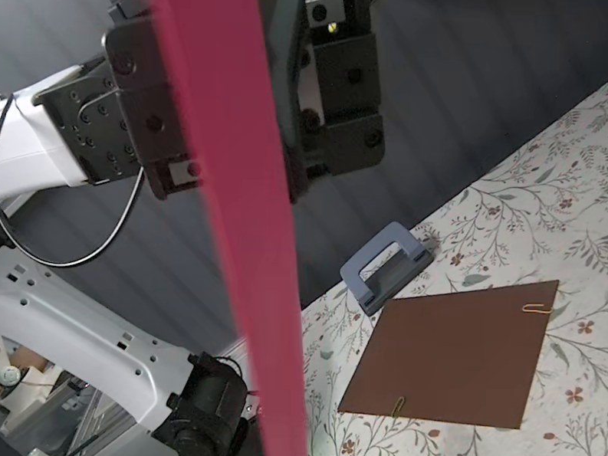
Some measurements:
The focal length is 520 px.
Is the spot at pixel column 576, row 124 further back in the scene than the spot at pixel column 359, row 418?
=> Yes
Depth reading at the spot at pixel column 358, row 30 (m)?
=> ~0.214 meters
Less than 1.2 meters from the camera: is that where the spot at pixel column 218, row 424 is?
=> Yes
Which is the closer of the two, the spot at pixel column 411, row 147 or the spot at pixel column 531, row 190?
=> The spot at pixel column 531, row 190
